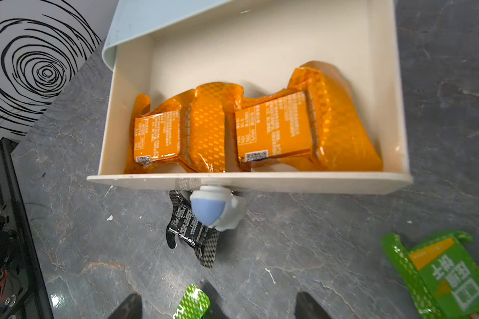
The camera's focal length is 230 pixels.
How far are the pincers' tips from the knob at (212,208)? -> About 39 millimeters.
